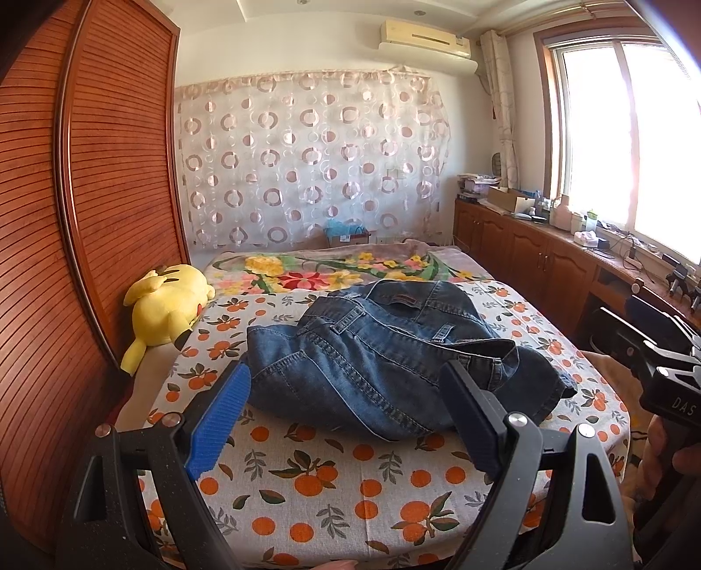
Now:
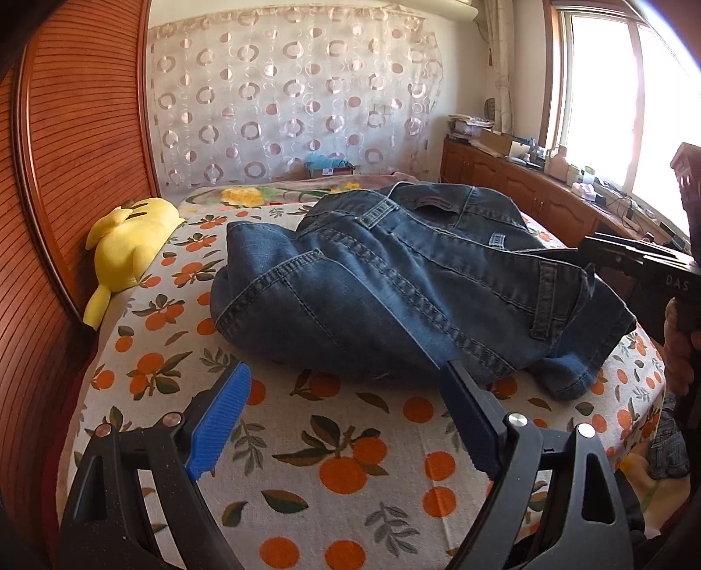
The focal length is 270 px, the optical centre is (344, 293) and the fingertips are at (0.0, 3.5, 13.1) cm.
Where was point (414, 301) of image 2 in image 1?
[359, 385]
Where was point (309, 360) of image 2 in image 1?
[295, 417]
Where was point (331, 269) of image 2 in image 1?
[308, 365]
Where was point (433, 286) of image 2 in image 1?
[378, 374]
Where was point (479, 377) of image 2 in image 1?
[401, 434]
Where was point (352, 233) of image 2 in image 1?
[327, 338]
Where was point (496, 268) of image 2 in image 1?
[429, 359]
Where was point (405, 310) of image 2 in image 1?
[352, 390]
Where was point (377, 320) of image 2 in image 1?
[330, 398]
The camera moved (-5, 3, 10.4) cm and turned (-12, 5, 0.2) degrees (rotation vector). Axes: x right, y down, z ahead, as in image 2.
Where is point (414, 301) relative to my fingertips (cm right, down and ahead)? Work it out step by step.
Same point in image 1: (359, 385)
Lens distortion: small
With the camera's turn undone = (359, 385) rotated by (12, -5, -0.2) degrees = (335, 325)
Parallax in x = 335 - 414 = -79 px
Pixels from centre = 335 - 344 = -9 px
Depth = (focal length × move right - pixels from centre × move ahead) / parallax = (270 × (-5) - (-9) × 10.4) / (-79) = (-1350 - (-93.6)) / (-79) = -1256.4 / (-79) = 15.9 cm
Right of the camera = (x - centre x) × depth / focal length = (414 - 344) × 15.9 / 270 = 4.1 cm
Down from the camera = (y - centre y) × depth / focal length = (301 - 293) × 15.9 / 270 = 0.5 cm
From the fingertips = (right, down, depth) - fingertips = (4.1, 0.5, 15.9) - (0.0, 3.5, 13.1) = (4.1, -3.0, 2.8) cm
Between the fingers? no
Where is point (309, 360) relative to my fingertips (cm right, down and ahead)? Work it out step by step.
Same point in image 1: (295, 417)
Lens distortion: too large to triangulate
Depth by eye ≈ 15.9 cm
Right of the camera ≈ -2.1 cm
Down from the camera ≈ 4.1 cm
From the fingertips = (right, down, depth) - fingertips = (-2.1, 4.1, 15.9) - (0.0, 3.5, 13.1) = (-2.1, 0.6, 2.8) cm
Between the fingers? no
